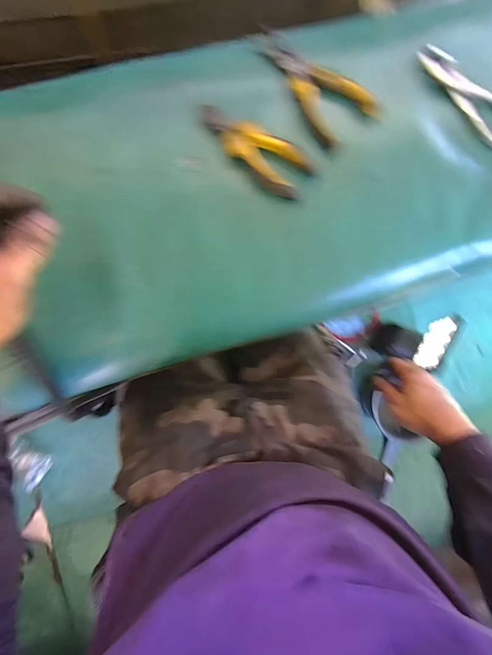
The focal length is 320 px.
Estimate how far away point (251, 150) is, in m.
0.37
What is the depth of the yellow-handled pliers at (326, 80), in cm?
38.6
